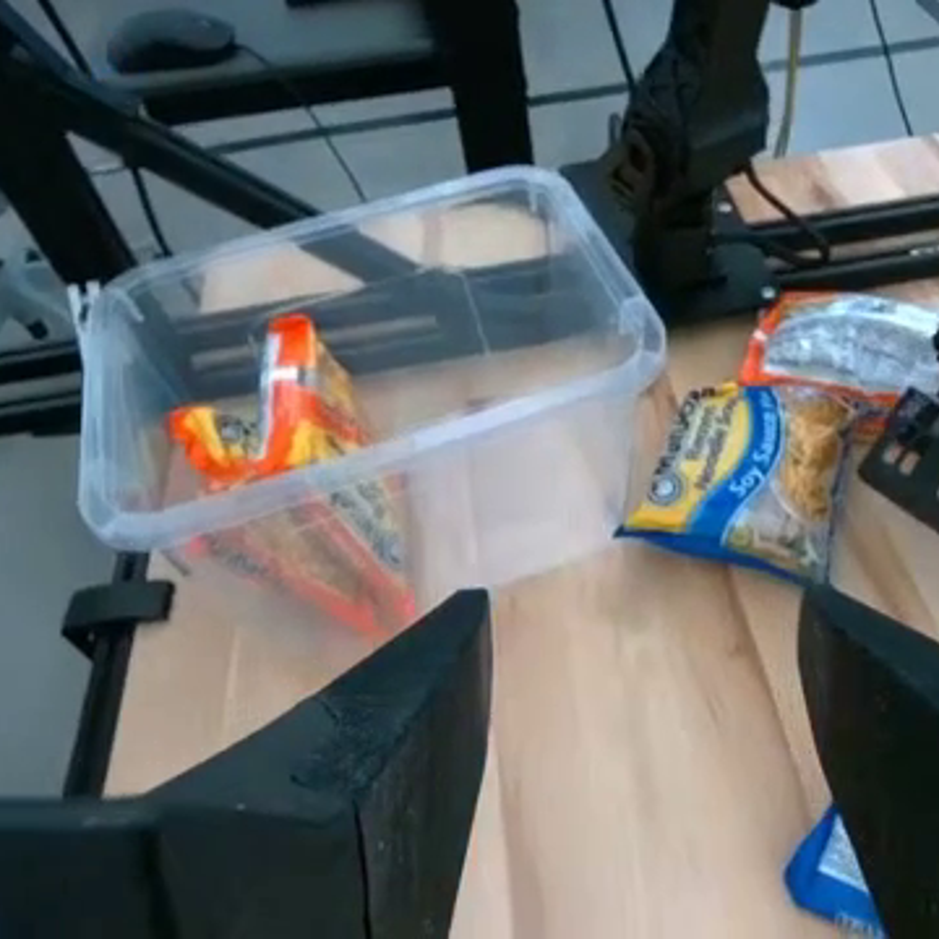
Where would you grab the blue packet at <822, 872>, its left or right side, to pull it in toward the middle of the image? left
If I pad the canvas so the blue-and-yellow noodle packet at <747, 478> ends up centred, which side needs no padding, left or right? left
